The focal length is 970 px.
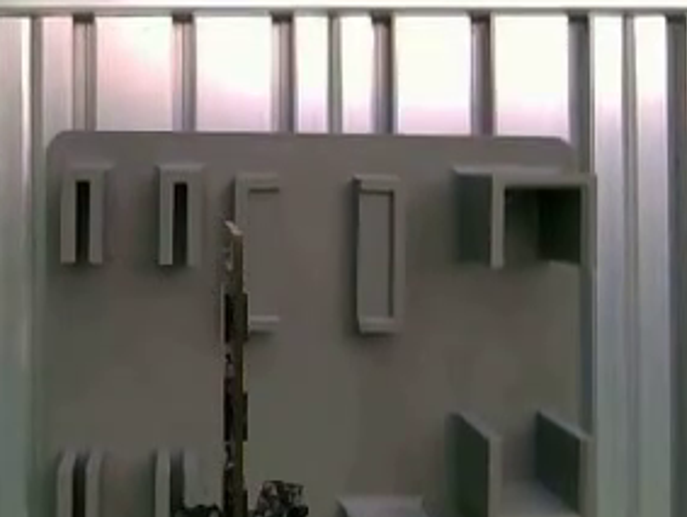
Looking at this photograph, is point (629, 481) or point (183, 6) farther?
point (629, 481)

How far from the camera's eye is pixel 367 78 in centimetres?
38.3

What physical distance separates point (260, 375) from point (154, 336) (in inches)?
1.73

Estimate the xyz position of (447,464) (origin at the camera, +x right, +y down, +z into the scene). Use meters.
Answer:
(0.038, 0.079, 0.396)

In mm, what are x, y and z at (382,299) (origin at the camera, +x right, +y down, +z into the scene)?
(13, 15, 377)

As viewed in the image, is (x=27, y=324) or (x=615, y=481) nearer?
(x=27, y=324)

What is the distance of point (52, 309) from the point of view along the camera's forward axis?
0.363 m

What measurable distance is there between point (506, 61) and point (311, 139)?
0.084 m

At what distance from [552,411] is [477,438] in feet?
0.134

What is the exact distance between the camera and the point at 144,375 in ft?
1.220

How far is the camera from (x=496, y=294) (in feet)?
1.291

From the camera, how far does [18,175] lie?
36.1 cm

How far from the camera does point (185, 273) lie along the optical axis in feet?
1.214

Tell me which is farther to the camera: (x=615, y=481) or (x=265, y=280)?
(x=615, y=481)

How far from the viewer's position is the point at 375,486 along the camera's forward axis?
392 mm

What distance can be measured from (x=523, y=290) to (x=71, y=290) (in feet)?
0.574

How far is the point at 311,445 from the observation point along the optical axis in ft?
1.267

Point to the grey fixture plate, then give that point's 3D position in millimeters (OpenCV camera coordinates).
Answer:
(416, 375), at (26, 44, 390)
